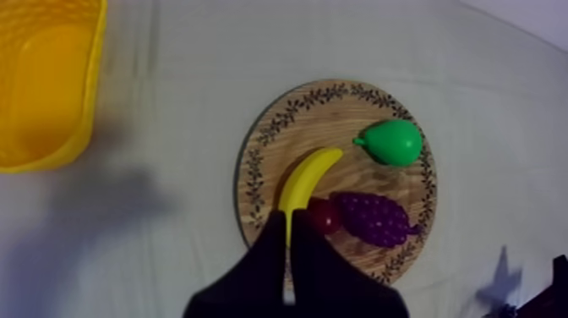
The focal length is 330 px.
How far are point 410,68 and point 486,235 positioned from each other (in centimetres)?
35.8

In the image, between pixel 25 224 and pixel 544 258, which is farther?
pixel 544 258

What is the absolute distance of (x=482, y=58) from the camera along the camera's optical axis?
61.1 cm

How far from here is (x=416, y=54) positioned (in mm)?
550

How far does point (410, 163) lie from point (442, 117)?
16.0cm

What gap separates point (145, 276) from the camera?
37.9 centimetres

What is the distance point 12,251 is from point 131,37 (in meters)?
0.352

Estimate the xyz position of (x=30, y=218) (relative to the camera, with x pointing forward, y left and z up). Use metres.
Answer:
(0.340, 0.344, -0.078)

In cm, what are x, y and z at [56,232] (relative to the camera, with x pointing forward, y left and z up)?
(35.1, 30.3, -9.4)

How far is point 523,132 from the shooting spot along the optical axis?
62.2cm

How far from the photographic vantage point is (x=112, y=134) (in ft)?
1.277

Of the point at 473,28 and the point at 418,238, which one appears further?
the point at 473,28

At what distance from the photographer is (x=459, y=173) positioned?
54.0 centimetres

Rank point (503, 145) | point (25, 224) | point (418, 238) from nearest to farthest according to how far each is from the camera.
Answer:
1. point (25, 224)
2. point (418, 238)
3. point (503, 145)

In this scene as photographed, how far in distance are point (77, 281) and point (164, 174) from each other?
0.194 m

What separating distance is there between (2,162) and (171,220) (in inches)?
9.48

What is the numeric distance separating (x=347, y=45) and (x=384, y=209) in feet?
0.883

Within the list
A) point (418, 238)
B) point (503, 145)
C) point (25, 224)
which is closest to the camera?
point (25, 224)

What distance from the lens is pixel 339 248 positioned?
45.9cm

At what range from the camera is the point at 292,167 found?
17.66 inches

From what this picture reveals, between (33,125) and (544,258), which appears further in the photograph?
(544,258)

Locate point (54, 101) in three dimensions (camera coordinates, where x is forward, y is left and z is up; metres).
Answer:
(0.355, 0.307, 0.080)

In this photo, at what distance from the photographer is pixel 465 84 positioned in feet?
1.896
